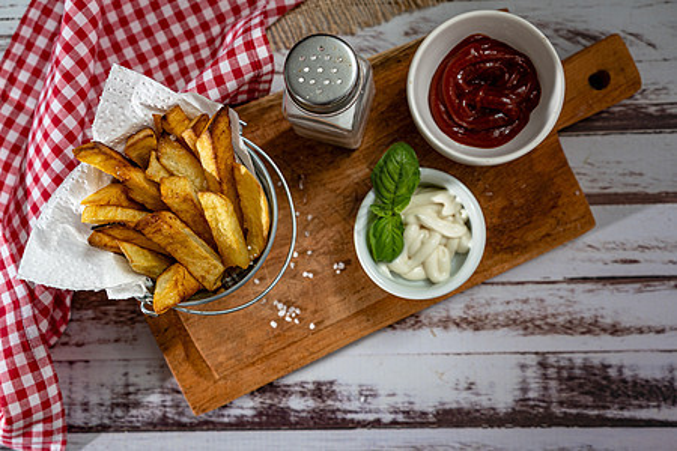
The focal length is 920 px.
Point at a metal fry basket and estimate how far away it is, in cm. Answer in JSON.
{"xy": [259, 262], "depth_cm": 53.3}
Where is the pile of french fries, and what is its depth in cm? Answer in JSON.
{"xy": [178, 205], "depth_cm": 49.2}
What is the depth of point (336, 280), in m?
0.582
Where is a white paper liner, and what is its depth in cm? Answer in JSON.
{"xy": [63, 206], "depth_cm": 51.1}
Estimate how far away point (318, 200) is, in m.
0.584
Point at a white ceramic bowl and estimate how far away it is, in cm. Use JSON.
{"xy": [510, 38], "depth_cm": 55.4}
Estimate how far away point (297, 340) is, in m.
0.584
